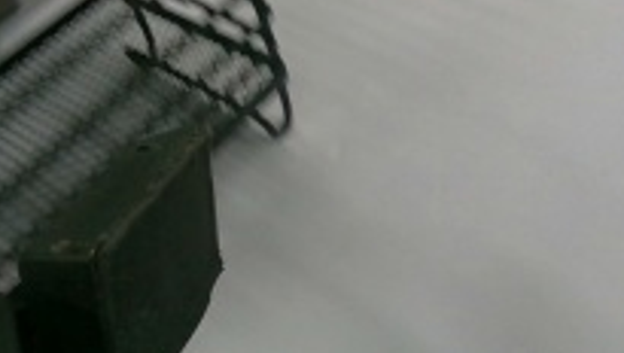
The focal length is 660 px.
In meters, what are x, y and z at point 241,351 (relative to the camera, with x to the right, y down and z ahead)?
(-0.017, 0.045, 0.178)

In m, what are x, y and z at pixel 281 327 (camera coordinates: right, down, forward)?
(-0.007, 0.039, 0.179)

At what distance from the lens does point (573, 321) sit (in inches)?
6.52

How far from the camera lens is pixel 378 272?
0.600ft

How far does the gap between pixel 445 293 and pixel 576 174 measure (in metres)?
0.054

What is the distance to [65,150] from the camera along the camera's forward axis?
0.237m

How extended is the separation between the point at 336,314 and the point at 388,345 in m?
0.016

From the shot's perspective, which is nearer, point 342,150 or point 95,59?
point 342,150

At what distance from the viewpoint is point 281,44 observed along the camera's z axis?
0.784 ft

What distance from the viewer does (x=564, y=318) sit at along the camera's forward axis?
0.166 meters

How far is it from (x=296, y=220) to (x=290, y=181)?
1.4 cm

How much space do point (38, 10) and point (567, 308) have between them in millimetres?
236

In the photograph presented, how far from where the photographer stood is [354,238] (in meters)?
0.190

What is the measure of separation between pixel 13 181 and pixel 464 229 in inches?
6.03

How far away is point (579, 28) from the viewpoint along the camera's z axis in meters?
0.220

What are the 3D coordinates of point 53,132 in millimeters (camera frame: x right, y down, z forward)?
(-92, -16, 248)

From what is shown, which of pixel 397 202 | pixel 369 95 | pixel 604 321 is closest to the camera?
pixel 604 321

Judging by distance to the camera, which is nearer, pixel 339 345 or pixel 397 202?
pixel 339 345

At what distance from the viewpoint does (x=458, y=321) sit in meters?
0.171

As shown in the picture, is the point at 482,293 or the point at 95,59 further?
the point at 95,59

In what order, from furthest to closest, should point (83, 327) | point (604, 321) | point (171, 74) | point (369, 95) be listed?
1. point (171, 74)
2. point (369, 95)
3. point (604, 321)
4. point (83, 327)

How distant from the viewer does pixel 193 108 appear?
0.757 ft

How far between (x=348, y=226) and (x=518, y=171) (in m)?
0.053
